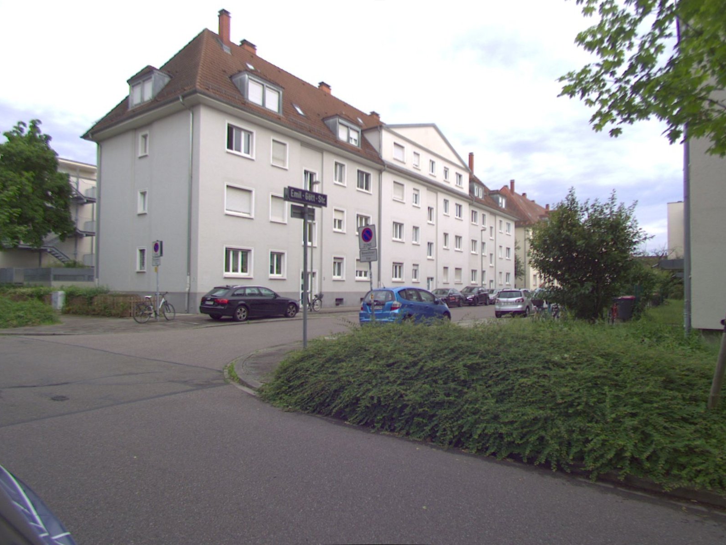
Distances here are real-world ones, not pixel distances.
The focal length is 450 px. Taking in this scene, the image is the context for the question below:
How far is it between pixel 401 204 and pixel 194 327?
21.9 m

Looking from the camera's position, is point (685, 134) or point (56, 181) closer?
point (685, 134)

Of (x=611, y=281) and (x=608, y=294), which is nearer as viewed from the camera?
(x=611, y=281)

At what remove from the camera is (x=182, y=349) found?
36.5 feet

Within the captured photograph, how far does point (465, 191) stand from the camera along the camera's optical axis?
150 ft

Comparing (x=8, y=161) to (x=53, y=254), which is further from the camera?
(x=53, y=254)

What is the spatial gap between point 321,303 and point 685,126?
25620 millimetres

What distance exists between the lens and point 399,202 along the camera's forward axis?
35487 mm

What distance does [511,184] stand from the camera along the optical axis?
227ft

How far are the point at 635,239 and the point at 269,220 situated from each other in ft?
59.0

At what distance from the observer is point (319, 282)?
28587 mm

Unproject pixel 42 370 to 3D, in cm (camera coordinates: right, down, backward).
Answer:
(-558, 166, -817)

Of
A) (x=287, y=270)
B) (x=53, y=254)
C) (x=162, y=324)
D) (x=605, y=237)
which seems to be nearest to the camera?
(x=605, y=237)

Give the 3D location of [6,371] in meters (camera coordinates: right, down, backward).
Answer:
(-6.05, 1.64, -7.99)

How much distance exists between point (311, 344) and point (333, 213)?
709 inches

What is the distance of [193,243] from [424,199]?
22152mm

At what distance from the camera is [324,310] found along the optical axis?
28.6m

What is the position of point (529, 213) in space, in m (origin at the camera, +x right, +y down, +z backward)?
(26.21, -9.02, -69.91)

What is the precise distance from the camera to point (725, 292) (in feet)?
30.8

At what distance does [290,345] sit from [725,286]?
10.5 metres

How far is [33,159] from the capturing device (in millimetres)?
26398

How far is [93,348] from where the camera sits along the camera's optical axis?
11.3 m

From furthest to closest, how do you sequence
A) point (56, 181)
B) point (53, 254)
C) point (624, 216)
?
point (53, 254)
point (56, 181)
point (624, 216)
